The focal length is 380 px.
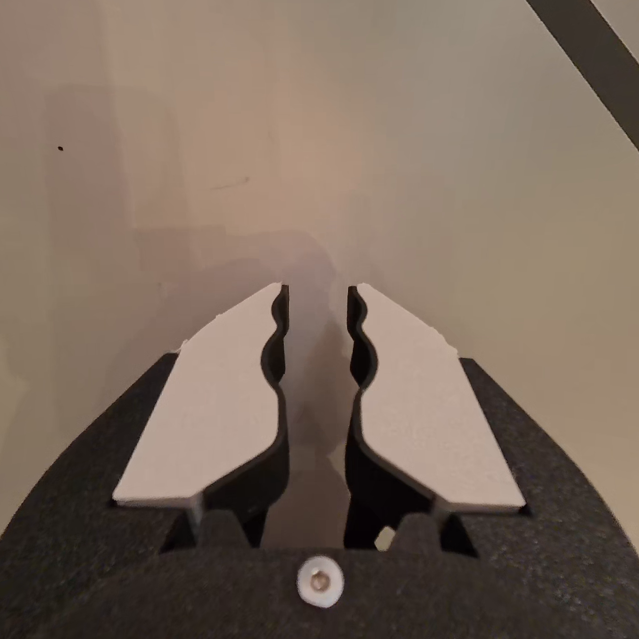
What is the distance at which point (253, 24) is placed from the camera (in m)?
0.180

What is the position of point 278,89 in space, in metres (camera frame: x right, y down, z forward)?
(-0.019, -0.107, 0.175)

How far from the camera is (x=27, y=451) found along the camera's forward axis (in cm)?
12.4

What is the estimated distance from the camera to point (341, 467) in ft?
0.479

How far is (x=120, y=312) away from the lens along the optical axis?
14.0 centimetres

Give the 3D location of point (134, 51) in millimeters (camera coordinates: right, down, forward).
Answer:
(-80, -116, 163)

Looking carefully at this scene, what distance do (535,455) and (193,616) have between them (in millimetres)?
62

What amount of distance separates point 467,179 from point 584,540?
169mm

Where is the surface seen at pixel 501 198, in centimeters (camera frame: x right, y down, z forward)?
(9.1, -6.1, 19.1)

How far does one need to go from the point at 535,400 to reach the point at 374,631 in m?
0.154

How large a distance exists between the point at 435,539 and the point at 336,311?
0.356 feet

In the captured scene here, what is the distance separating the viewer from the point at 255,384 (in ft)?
0.277

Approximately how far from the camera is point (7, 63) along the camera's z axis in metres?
0.150

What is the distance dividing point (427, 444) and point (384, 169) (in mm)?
143

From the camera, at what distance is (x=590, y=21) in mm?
234

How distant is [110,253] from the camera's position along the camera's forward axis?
5.66 inches

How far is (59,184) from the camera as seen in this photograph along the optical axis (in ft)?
0.475
